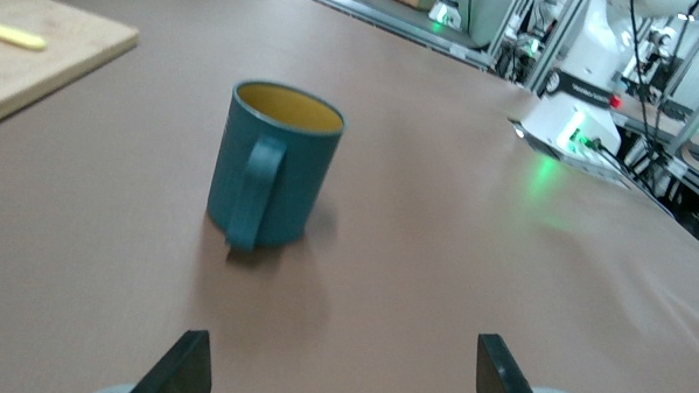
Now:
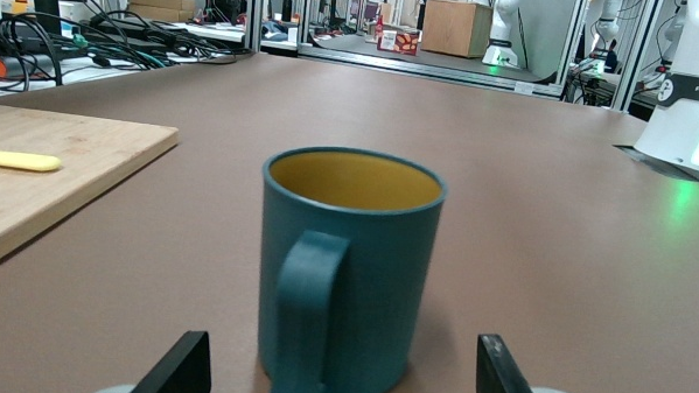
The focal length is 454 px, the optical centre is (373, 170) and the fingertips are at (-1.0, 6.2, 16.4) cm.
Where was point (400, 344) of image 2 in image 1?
[302, 216]
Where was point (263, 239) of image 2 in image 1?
[224, 135]
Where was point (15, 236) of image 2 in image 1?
[14, 102]
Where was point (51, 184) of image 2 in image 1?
[41, 62]
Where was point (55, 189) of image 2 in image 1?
[45, 67]
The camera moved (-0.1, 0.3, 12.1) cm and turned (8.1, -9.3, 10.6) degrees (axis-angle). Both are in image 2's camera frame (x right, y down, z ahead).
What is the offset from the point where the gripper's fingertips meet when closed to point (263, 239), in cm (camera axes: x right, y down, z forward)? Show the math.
Same point in image 1: (224, 135)
Lens distortion: small
With the camera's turn undone = (224, 135) rotated by (-8.1, 9.3, -10.6) degrees = (304, 220)
Disparity in x = 304 - 263 = 41 px
Pixels from centre = 304 - 373 = -69 px
Depth = (focal length * move right - pixels from centre * move ahead) / disparity = (454 * (-0.1) - (-69) * 12.1) / 41 = (-45.4 - (-834.9)) / 41 = 789.5 / 41 = 19.3 cm
Right of the camera = (x - centre x) * depth / focal length = (263 - 373) * 19.3 / 454 = -4.7 cm
Down from the camera = (y - centre y) * depth / focal length = (239 - 170) * 19.3 / 454 = 2.9 cm
From the fingertips = (right, down, depth) - fingertips = (-4.7, 2.9, 19.3) - (-1.0, 6.2, 16.4) = (-3.7, -3.3, 2.9) cm
Is that point where the fingertips would close? no
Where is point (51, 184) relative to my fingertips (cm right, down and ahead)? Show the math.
Same point in image 1: (41, 62)
Lens distortion: small
With the camera's turn undone = (41, 62) rotated by (-8.1, 9.3, -10.6) degrees = (139, 184)
Disparity in x = 139 - 51 = 88 px
Pixels from centre = 139 - 373 = -234 px
Depth = (focal length * move right - pixels from centre * move ahead) / disparity = (454 * (-0.1) - (-234) * 12.1) / 88 = (-45.4 - (-2831.4)) / 88 = 2786 / 88 = 31.7 cm
Right of the camera ~ -22.8 cm
Down from the camera ~ 1.0 cm
From the fingertips = (right, down, depth) - fingertips = (-22.8, 1.0, 31.7) - (-1.0, 6.2, 16.4) = (-21.8, -5.2, 15.3) cm
Is that point where the fingertips would close? no
